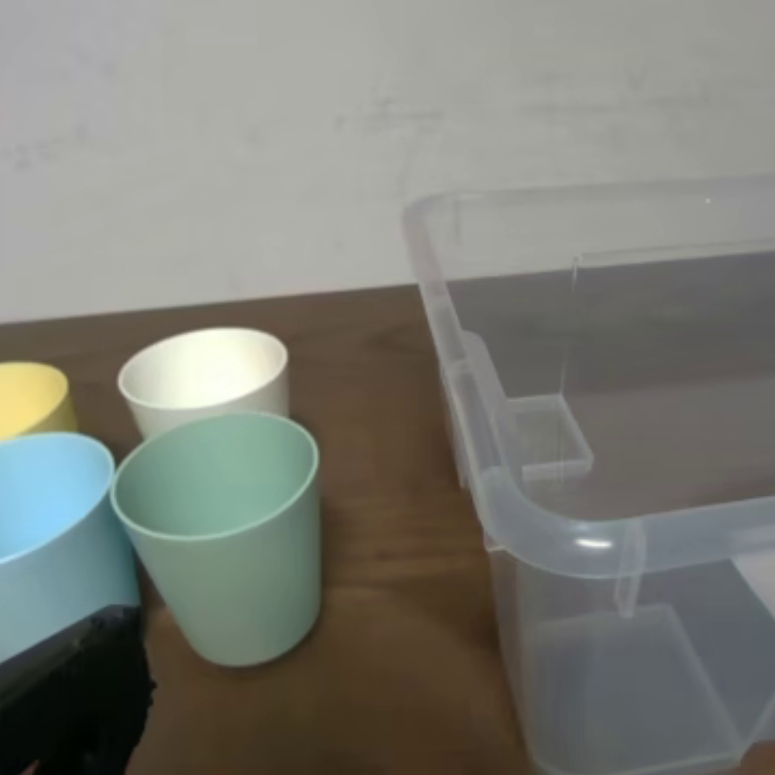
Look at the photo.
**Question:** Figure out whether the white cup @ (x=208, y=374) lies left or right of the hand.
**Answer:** Left.

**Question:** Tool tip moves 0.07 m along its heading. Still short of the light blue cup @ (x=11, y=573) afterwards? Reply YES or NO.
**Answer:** YES.

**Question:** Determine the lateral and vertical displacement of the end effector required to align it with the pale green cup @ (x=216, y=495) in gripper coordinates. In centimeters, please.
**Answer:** Left: 11.1 cm, then down: 10.6 cm.

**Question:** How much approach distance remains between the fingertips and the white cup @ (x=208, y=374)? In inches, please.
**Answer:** 10.2 in.

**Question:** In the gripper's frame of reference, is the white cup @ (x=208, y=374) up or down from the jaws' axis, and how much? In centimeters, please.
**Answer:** Down: 8.1 cm.

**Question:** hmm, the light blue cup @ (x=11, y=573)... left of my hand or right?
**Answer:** Left.

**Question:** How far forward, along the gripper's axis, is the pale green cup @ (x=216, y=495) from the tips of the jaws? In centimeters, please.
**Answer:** 18.7 cm.

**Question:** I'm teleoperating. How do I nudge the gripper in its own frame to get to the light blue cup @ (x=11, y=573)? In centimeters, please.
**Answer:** Left: 15.3 cm, then down: 8.6 cm, then forward: 11.1 cm.

